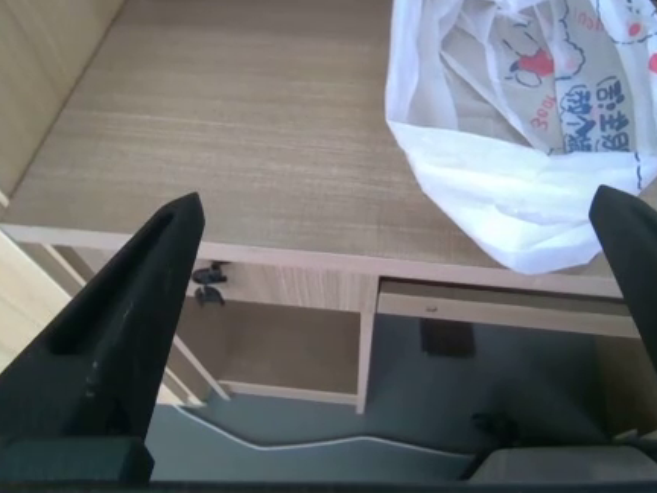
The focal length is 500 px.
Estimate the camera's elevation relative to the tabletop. 0.348 metres
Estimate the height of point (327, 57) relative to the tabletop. 0.000 metres
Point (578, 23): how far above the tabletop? 0.040 metres
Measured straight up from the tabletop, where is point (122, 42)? 0.000 metres
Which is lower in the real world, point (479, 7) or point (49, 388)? point (479, 7)
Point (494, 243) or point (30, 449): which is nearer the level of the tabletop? point (494, 243)
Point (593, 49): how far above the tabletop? 0.035 metres
